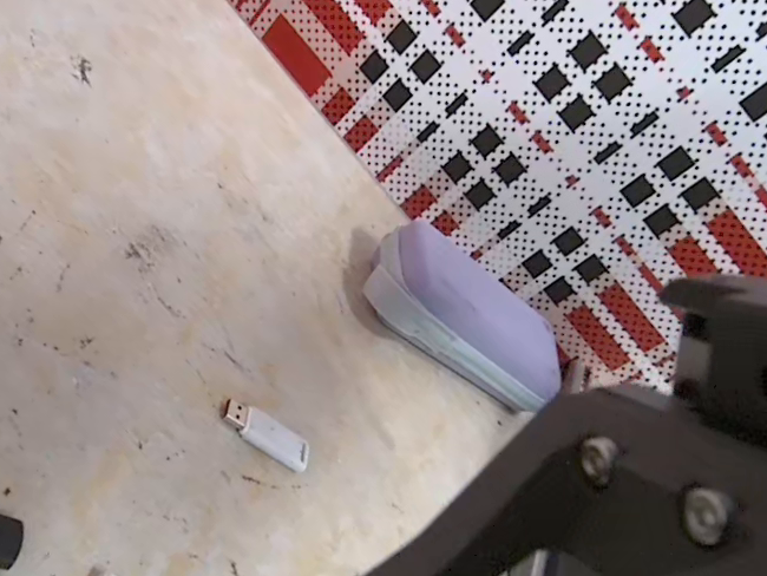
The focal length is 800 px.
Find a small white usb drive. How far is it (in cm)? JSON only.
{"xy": [243, 417], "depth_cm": 42.3}
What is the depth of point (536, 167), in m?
0.681
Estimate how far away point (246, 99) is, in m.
0.584
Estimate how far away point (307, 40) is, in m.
0.709
